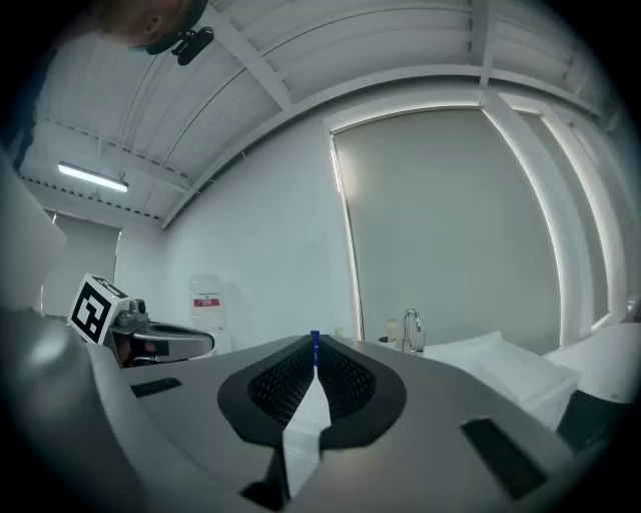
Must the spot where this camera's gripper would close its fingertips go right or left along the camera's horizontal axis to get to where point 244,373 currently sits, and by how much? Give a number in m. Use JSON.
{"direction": "left", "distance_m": 0.025}

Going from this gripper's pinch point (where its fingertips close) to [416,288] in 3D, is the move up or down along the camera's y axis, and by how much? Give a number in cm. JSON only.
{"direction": "down", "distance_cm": 10.9}

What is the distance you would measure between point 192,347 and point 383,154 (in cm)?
133.6

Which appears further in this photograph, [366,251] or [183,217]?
[183,217]

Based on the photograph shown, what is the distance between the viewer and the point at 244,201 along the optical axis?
4.167ft

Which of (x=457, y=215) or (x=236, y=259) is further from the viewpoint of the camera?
(x=236, y=259)

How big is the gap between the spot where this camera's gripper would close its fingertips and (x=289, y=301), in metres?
0.833

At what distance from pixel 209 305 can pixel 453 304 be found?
1.595m

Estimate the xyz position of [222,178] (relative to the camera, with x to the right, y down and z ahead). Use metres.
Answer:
(-1.238, -1.027, 1.615)

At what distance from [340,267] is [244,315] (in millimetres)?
820

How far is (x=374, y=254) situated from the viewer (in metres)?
0.865

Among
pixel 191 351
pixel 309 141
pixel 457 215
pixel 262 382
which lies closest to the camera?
pixel 262 382

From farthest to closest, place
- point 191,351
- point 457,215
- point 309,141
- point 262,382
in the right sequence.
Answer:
1. point 309,141
2. point 457,215
3. point 191,351
4. point 262,382

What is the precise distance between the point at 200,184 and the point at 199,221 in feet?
1.837

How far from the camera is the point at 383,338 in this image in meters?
0.598

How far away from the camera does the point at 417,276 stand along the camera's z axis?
748 millimetres

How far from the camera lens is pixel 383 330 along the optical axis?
774 millimetres

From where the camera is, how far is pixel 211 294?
1.013 meters

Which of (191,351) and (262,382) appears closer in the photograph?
(262,382)

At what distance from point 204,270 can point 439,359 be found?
201.9 cm

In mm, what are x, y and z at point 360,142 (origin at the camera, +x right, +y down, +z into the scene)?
(330, -939, 1025)

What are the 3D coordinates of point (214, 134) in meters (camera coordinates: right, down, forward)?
(-1.161, -1.379, 1.193)

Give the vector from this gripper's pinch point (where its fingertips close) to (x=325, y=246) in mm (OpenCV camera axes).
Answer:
(39, -119, 743)

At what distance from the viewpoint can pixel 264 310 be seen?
3.175 ft

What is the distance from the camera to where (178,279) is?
1.817 m

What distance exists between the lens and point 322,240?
0.862 metres

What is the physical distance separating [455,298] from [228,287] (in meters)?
1.605
